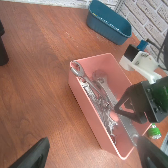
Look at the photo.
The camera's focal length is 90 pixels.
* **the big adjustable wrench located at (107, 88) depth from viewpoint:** 30.8 centimeters
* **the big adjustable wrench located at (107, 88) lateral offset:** 4.1 centimeters right
